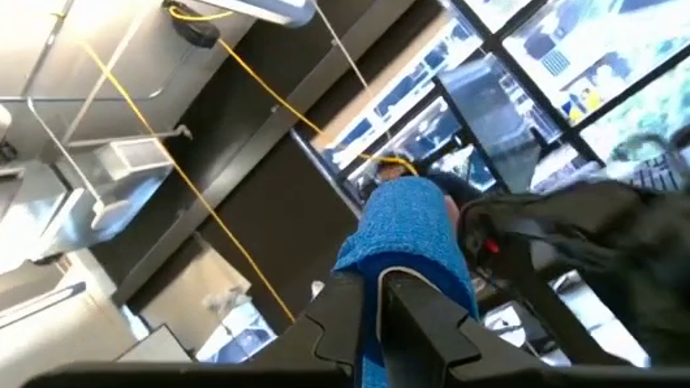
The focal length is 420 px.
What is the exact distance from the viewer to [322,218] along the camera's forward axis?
11.920 feet

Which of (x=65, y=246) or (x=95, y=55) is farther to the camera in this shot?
(x=65, y=246)

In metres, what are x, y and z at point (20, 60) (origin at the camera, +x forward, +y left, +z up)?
(2.323, 1.841, 0.757)

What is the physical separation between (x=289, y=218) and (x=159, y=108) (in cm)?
148.8

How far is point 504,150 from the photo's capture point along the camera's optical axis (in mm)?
1076

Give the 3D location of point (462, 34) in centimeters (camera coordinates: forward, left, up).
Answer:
(312.7, -85.3, 115.7)

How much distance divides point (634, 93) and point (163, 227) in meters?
4.202

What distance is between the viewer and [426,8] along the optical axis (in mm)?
3167

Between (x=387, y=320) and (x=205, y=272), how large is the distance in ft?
14.774

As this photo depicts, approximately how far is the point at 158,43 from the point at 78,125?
2.774 feet

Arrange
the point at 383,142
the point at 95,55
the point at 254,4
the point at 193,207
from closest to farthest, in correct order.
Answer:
the point at 254,4 < the point at 95,55 < the point at 383,142 < the point at 193,207

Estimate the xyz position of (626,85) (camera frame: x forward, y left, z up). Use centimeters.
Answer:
(283.7, -184.7, 71.1)

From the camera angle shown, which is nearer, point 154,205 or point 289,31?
point 289,31

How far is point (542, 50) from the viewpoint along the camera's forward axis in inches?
117.41

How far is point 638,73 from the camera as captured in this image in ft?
9.199

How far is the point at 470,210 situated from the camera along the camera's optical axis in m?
0.581

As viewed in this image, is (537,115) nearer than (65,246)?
Yes

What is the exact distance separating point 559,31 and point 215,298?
3.797 metres

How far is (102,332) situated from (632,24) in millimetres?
5344

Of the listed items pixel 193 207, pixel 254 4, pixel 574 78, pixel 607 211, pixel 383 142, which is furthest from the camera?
pixel 193 207

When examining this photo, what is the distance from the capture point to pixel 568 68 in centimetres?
294.6

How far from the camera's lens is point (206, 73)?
370.1cm

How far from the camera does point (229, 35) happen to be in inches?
137.09
